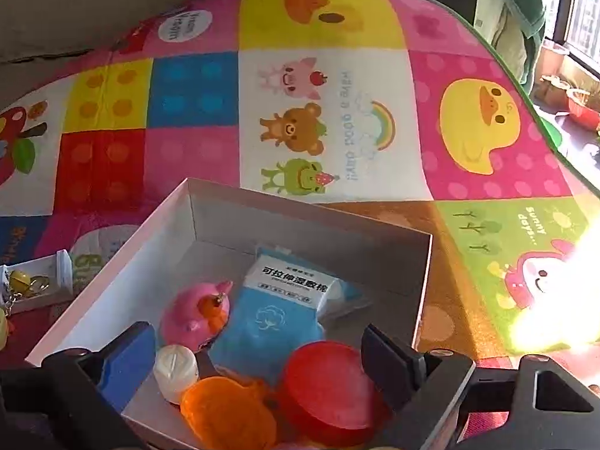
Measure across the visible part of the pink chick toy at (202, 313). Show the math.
Real span ≈ 3.7 cm
Opposite edges: (170, 304), (227, 320)
Span in pixels = √((227 − 170)² + (320 − 304)²) = 59 px
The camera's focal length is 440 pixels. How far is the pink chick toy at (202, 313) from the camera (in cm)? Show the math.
Distance = focal length × real span / span in pixels = 440 × 3.7 / 59 = 27.6 cm
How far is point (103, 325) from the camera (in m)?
0.265
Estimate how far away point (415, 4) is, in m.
0.509
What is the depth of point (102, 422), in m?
0.065
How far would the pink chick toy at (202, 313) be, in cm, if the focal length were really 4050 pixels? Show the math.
Distance = focal length × real span / span in pixels = 4050 × 3.7 / 59 = 254.0 cm
